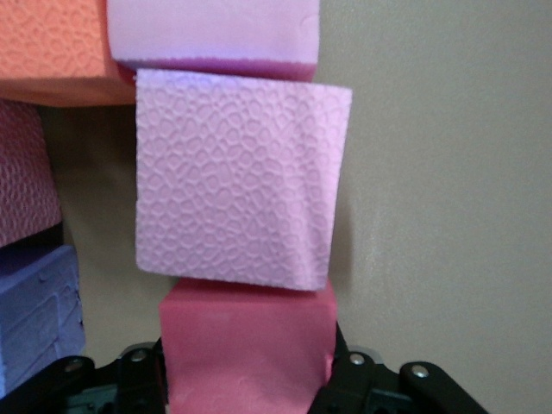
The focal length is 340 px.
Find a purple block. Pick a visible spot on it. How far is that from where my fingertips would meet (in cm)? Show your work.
Where the fingertips would meet: at (257, 337), depth ≈ 16.4 cm
Purple block: at (240, 154), depth ≈ 9.5 cm
Forward = object depth − fingertip depth = 9.5 − 16.4 = -6.9 cm
Right of the fingertips ≈ -0.1 cm
Down from the fingertips ≈ -7.8 cm
Straight-line distance = √(forward² + right² + down²) = √((-6.9)² + (-0.1)² + (-7.8)²) = 10.4 cm
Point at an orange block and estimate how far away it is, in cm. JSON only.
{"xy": [56, 62], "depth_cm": 9.4}
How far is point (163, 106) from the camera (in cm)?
9.3
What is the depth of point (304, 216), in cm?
9.8
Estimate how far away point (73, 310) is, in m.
0.168
